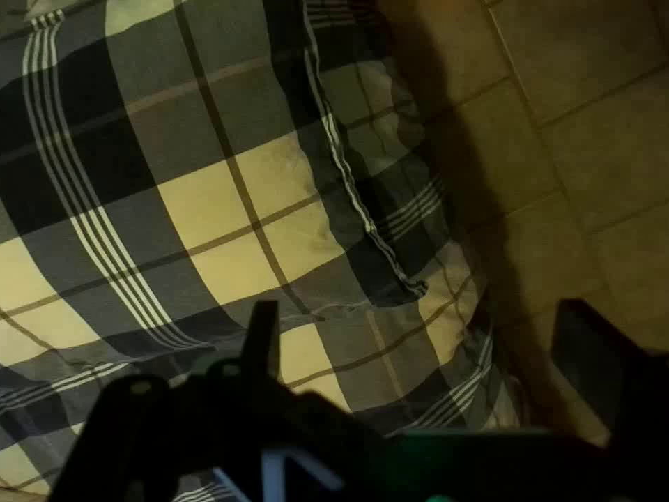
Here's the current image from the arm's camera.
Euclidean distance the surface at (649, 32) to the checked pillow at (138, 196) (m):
1.16
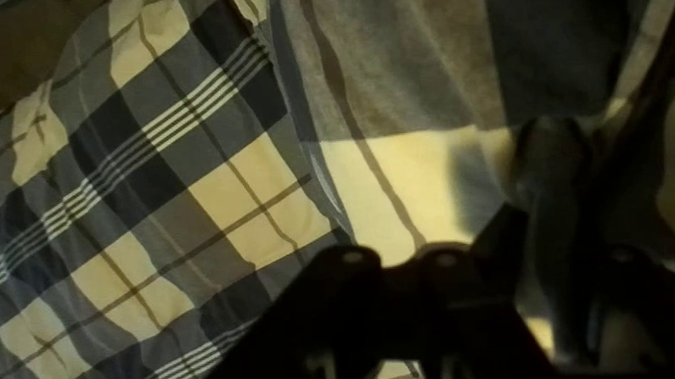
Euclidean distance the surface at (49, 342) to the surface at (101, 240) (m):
0.32
